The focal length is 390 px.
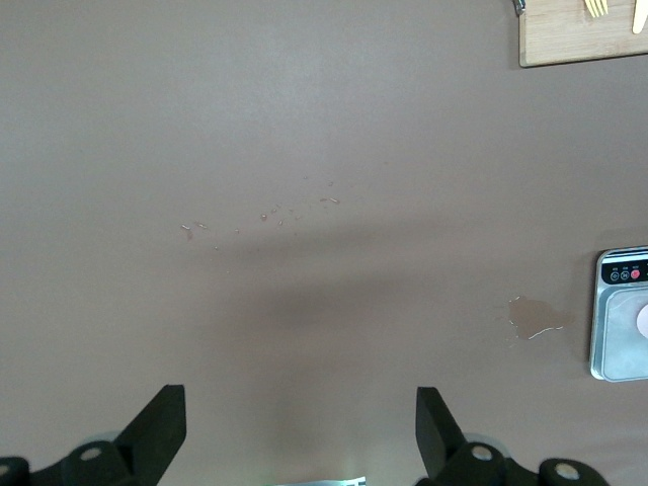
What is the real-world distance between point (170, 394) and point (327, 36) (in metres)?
0.460

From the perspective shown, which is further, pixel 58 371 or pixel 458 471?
pixel 58 371

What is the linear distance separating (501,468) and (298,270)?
45.8cm

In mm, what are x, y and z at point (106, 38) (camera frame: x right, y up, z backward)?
(-266, 252, -469)

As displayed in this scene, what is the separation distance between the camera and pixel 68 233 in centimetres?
52.4

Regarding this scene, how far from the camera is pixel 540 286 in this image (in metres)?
0.566

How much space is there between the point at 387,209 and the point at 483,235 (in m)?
0.141

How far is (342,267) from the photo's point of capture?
550mm

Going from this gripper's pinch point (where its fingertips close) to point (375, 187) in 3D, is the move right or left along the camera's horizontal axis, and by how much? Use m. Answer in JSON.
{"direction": "right", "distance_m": 0.074}

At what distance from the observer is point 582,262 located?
0.560 m

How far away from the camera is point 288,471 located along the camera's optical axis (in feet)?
2.065

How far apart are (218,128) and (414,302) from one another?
358 mm

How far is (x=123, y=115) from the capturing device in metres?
0.491

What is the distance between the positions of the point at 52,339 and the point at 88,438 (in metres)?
0.171

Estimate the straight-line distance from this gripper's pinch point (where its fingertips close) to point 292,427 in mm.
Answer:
498

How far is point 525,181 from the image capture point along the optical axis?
1.734ft

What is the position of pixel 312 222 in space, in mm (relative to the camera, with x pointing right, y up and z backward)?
(-20, 34, -533)

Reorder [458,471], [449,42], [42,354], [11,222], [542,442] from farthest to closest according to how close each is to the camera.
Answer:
[542,442], [42,354], [11,222], [449,42], [458,471]

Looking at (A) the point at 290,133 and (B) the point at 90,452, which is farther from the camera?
(A) the point at 290,133

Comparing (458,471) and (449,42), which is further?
(449,42)

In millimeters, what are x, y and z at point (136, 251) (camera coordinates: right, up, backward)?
(-261, -6, -534)

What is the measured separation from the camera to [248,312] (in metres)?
0.561

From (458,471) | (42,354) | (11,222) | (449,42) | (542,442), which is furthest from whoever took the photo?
(542,442)

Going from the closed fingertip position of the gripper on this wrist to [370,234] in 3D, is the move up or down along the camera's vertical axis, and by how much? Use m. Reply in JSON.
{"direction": "up", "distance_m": 0.080}

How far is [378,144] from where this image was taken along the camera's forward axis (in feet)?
1.676

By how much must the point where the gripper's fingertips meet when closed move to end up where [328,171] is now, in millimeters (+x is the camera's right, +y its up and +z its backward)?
(12, 162, -353)

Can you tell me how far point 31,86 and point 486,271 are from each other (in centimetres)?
64.0
